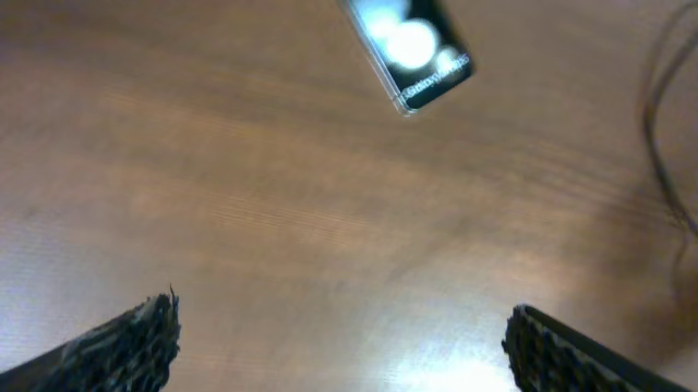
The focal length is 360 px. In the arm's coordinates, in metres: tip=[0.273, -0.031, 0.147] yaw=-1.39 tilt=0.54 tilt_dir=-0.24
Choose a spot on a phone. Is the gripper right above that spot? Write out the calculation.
Phone: at (422, 61)
Where the gripper would land: (294, 249)
Gap right in the image ≈ 0.094 m
Gap up in the image ≈ 0.143 m
Image right, in the arm's axes = (cos(yaw), sin(yaw)) = (cos(-1.39), sin(-1.39)) = (0.180, -0.984)
Image up, in the arm's axes = (-sin(yaw), cos(yaw)) = (0.984, 0.180)
Move = gap right · image right + gap up · image up = 0.094 · (0.180, -0.984) + 0.143 · (0.984, 0.180) = (0.158, -0.067) m
Goal = tip + move = (0.273, -0.031) + (0.158, -0.067) = (0.431, -0.098) m
Length of the move = √(0.158² + (-0.067)²) = 0.172 m
Lined up (within 0.02 m)? 0.172 ≥ 0.02, so no
